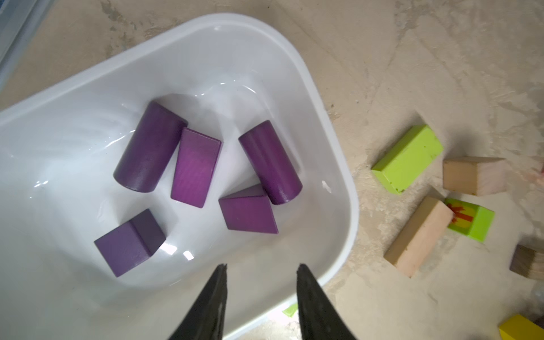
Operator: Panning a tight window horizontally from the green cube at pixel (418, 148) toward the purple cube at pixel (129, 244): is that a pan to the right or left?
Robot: Left
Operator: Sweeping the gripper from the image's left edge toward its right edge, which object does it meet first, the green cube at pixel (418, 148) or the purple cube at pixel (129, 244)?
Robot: The purple cube
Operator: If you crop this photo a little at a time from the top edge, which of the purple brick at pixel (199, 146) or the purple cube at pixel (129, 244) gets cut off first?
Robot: The purple brick
